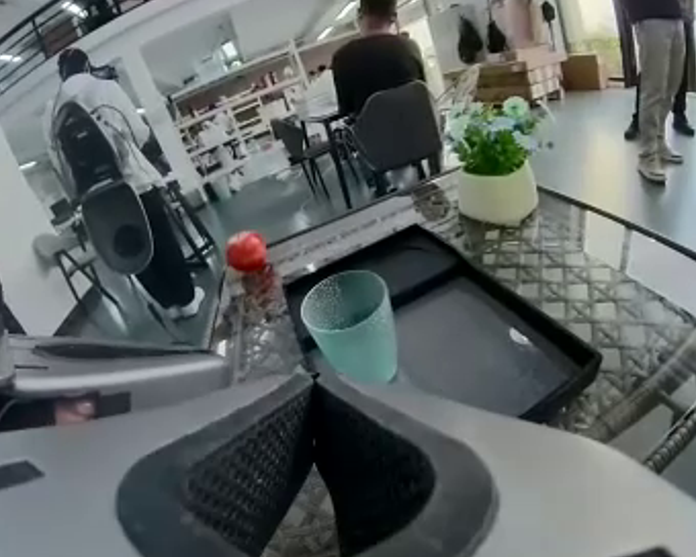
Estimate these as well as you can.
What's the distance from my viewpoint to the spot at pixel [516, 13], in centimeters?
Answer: around 292.2 cm
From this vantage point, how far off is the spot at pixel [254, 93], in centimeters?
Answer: around 345.4 cm
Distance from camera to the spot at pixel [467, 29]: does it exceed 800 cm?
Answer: no
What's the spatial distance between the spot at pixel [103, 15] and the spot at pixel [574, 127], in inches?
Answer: around 214.9 in
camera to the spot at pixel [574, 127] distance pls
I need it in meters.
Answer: around 2.173 m
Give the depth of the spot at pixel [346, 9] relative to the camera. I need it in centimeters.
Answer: around 341.5 cm
